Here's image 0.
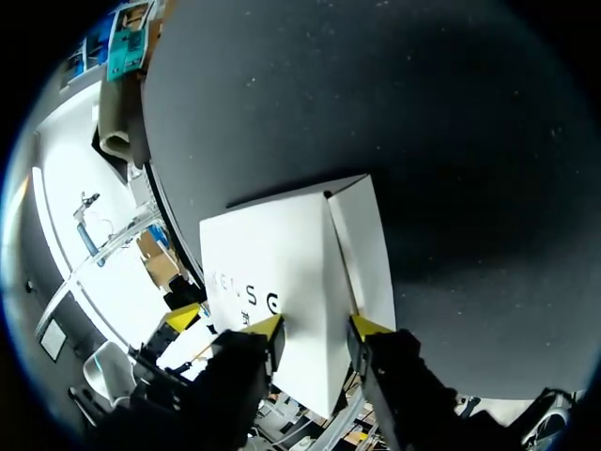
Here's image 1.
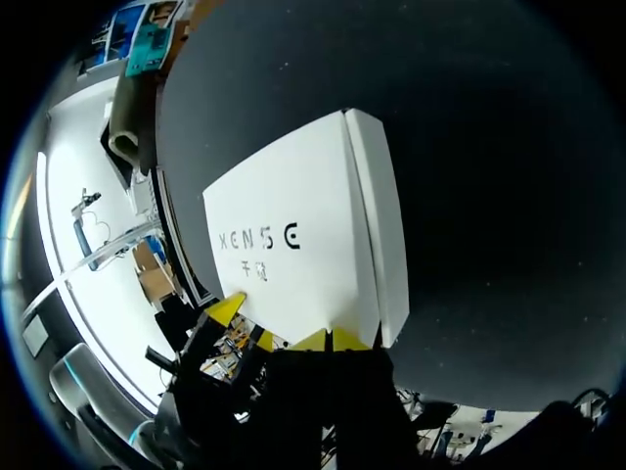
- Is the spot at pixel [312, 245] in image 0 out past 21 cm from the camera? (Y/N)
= N
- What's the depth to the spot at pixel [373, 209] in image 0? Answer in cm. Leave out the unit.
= 10.7
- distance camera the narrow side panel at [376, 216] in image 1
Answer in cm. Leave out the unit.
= 9.6
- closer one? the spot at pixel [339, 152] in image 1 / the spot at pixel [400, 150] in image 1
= spot at pixel [339, 152] in image 1
